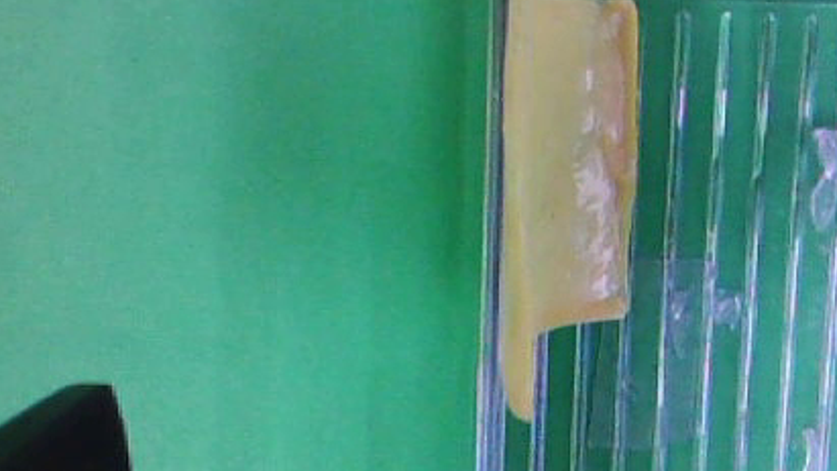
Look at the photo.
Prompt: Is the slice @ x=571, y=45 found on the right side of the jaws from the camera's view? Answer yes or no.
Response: Yes

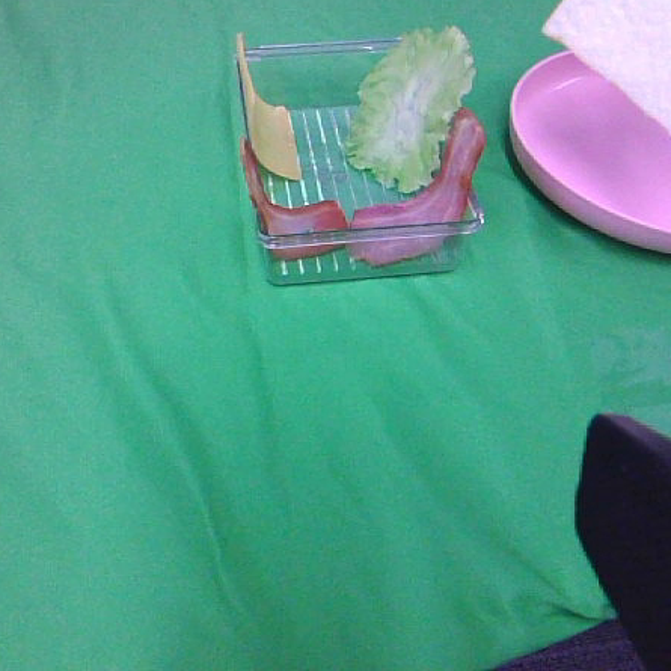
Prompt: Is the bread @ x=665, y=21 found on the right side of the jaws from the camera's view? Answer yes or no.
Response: Yes

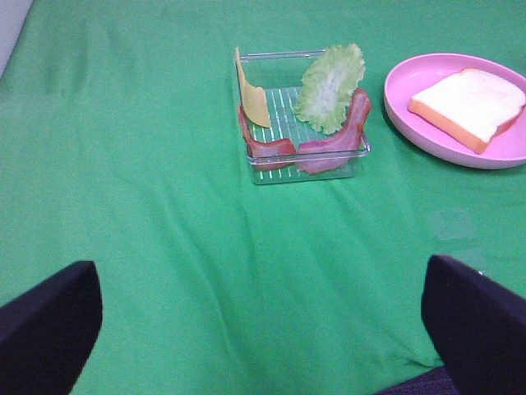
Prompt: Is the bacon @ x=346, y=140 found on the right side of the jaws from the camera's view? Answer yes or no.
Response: Yes

